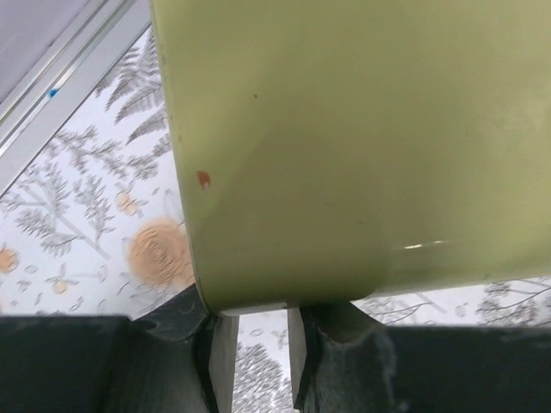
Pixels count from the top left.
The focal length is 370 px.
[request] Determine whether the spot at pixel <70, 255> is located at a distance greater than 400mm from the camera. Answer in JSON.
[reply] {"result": false}
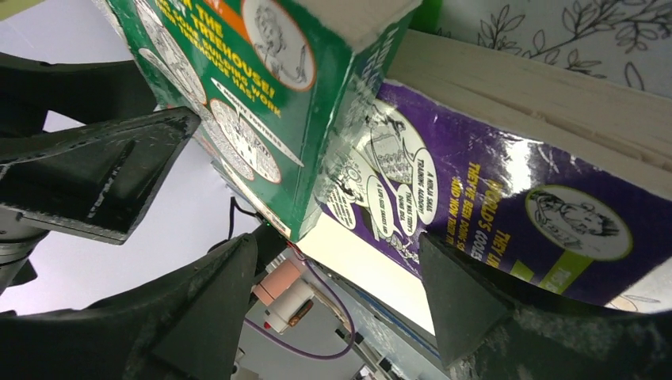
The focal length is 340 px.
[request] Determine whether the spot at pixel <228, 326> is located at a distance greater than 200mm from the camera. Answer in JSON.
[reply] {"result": false}
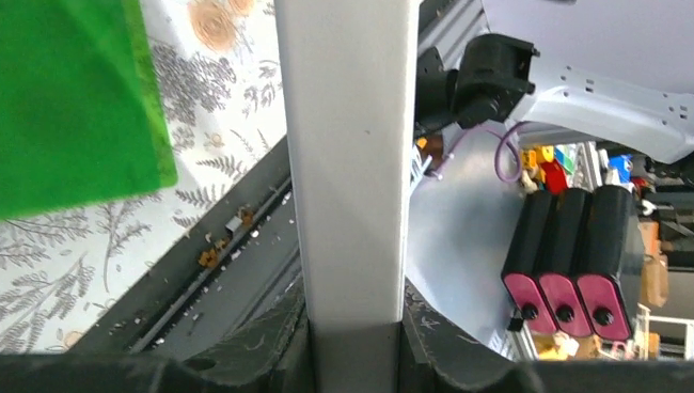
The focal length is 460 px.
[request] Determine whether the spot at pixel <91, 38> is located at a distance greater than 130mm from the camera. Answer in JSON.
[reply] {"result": true}
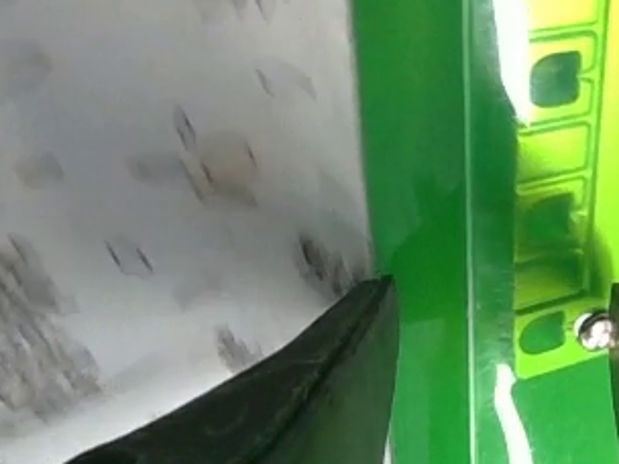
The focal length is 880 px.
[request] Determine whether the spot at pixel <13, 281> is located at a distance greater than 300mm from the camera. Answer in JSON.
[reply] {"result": false}
